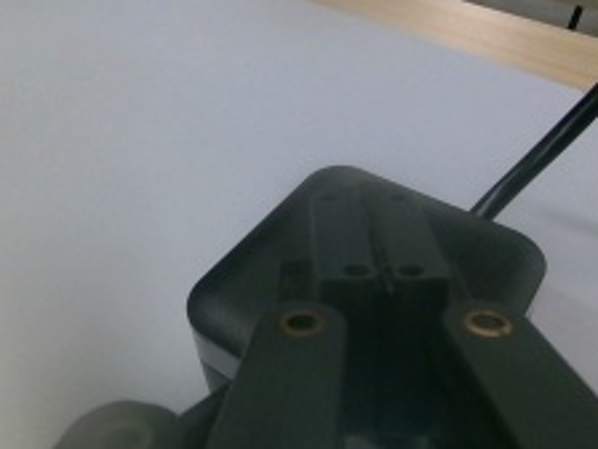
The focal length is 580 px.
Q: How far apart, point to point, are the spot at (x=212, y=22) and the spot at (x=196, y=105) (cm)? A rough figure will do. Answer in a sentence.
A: It's about 9 cm.
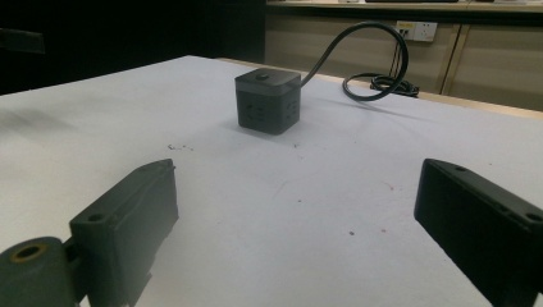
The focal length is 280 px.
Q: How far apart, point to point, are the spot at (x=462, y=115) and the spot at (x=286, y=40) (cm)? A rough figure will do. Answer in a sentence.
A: It's about 151 cm.
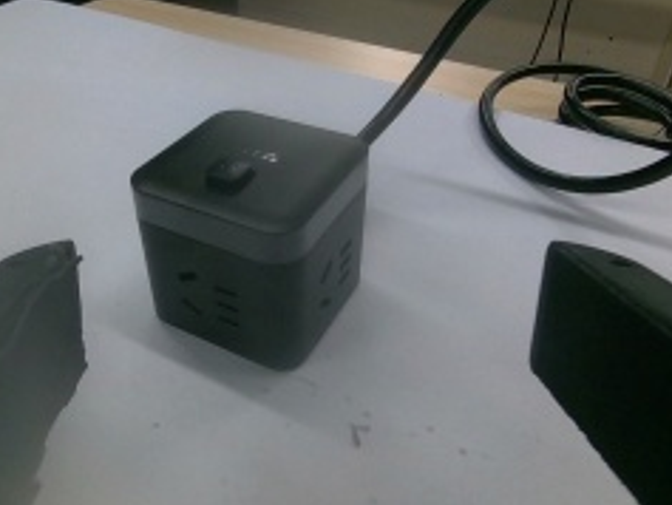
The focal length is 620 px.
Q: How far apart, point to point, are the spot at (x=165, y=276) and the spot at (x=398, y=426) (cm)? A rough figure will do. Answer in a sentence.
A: It's about 8 cm.
